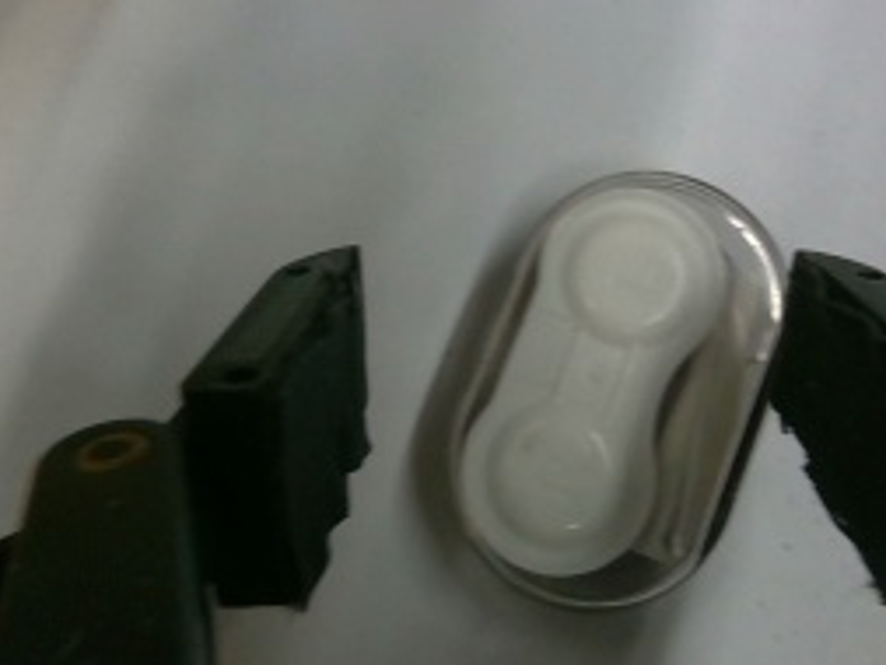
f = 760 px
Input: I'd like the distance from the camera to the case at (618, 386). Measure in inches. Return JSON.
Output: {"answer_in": 4.2}
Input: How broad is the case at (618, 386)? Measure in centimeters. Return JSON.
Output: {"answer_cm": 4.0}
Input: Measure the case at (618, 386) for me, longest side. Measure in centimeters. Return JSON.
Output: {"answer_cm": 6.4}
